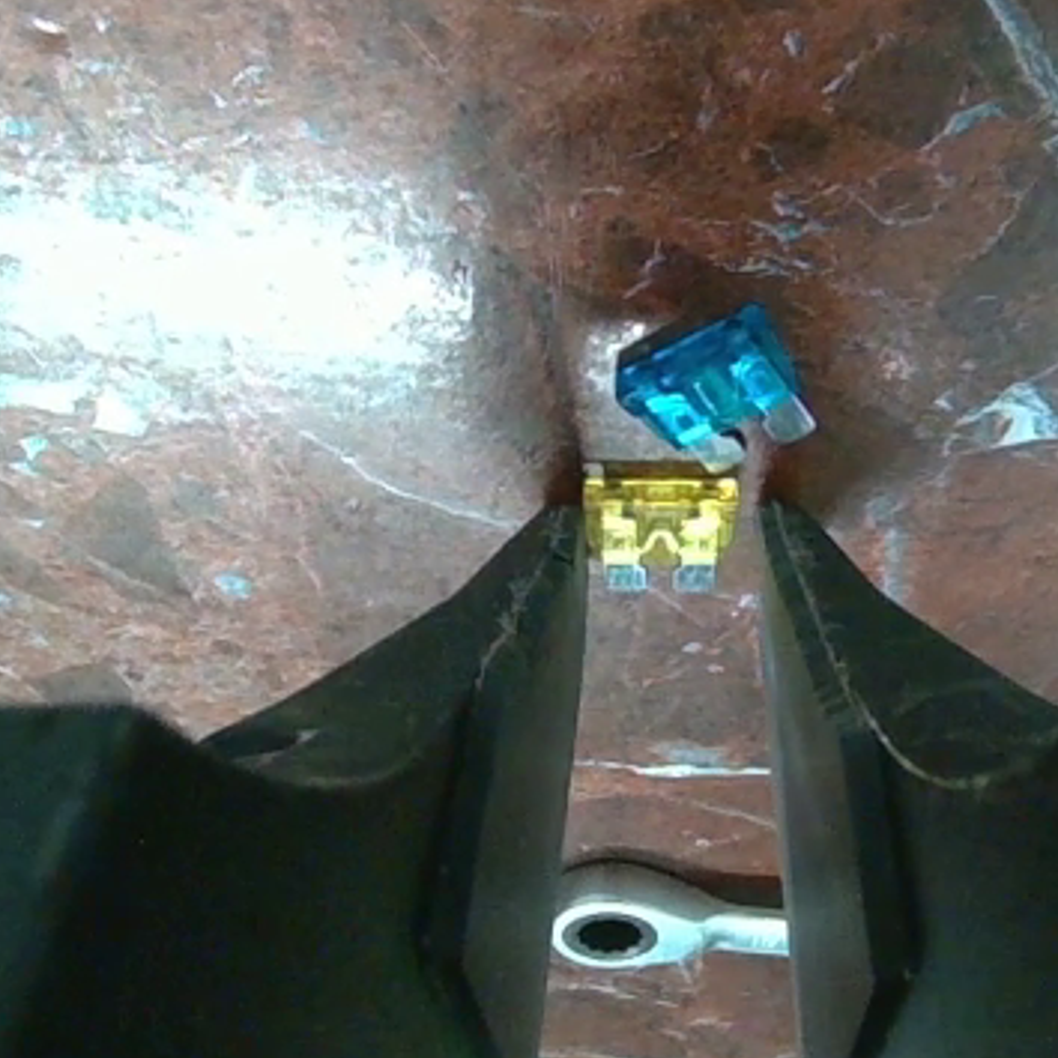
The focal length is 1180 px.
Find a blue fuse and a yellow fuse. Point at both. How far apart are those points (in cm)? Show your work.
Blue fuse: pixel (706, 378), depth ≈ 13.1 cm
Yellow fuse: pixel (659, 524), depth ≈ 14.4 cm
Difference in the image plane ≈ 1.9 cm
Depth difference = 14.4 - 13.1 = 1.3 cm
Distance = √(difference in the image plane² + depth difference²) = √(1.9² + 1.3²) = 2.3 cm
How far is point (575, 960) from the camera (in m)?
0.201
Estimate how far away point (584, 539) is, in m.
0.144
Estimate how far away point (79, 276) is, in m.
0.126
